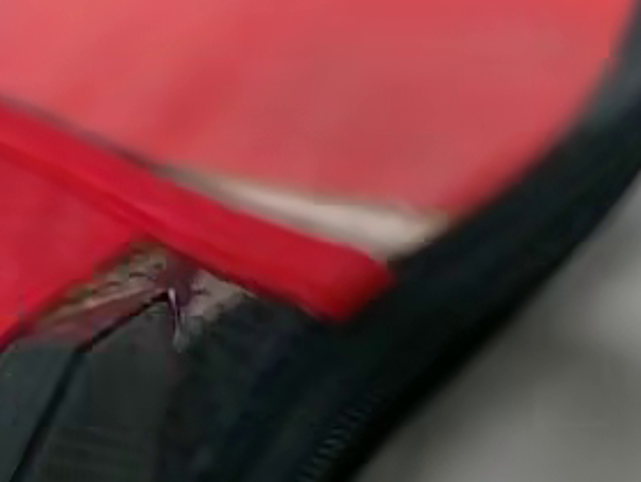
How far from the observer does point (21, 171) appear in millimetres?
174

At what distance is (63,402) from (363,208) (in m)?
0.087

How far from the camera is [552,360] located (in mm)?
149

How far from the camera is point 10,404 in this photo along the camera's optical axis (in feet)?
0.235

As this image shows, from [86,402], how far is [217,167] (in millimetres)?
95

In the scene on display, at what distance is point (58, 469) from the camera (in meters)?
0.070

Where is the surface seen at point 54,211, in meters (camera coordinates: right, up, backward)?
(-0.048, 0.005, -0.168)

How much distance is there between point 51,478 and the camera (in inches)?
2.71

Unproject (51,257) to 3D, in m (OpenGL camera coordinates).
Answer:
(-0.047, -0.003, -0.162)

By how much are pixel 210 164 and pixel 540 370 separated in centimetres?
6.9

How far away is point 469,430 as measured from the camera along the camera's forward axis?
5.80 inches

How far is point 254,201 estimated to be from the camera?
160mm

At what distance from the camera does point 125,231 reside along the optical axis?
160 millimetres

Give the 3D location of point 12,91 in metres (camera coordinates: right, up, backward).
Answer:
(-0.064, 0.031, -0.193)

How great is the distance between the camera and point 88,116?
0.602ft

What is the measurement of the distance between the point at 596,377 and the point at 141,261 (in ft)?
0.257
